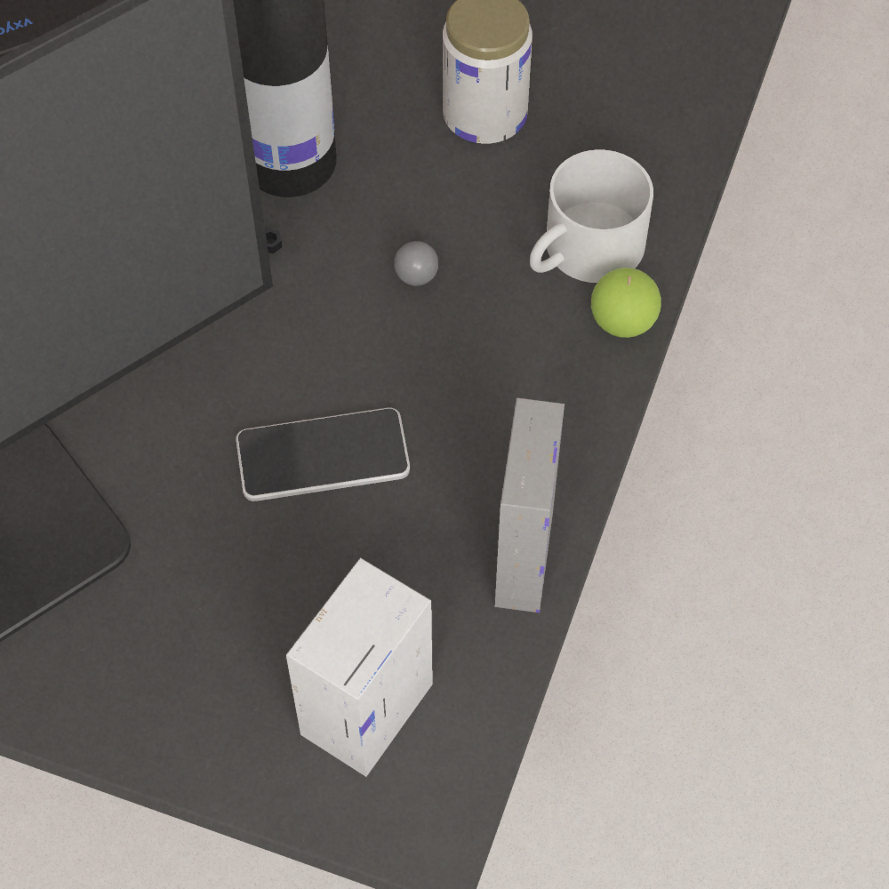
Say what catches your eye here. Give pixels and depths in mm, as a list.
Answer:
- ball (416, 263): 1647 mm

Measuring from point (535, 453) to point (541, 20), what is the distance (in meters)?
0.623

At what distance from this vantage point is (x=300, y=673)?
4.397 ft

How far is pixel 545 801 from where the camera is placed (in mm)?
2241

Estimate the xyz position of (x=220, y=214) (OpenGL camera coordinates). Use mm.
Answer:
(-170, 174, -1410)

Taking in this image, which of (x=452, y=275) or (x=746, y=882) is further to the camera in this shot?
(x=746, y=882)

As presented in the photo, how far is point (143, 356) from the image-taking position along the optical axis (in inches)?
58.50

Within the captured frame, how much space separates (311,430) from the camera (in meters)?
1.593

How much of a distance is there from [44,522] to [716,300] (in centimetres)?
130.6

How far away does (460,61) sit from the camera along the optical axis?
5.467 ft

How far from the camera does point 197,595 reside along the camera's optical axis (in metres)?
1.525

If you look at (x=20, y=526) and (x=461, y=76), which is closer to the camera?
(x=20, y=526)

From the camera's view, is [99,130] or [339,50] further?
[339,50]

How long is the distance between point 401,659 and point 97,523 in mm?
332

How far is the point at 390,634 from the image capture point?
1335mm

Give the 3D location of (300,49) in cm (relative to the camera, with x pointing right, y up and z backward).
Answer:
(-12.1, 33.3, -156.6)

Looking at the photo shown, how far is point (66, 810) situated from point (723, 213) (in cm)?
123.8

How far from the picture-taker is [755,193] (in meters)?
2.701
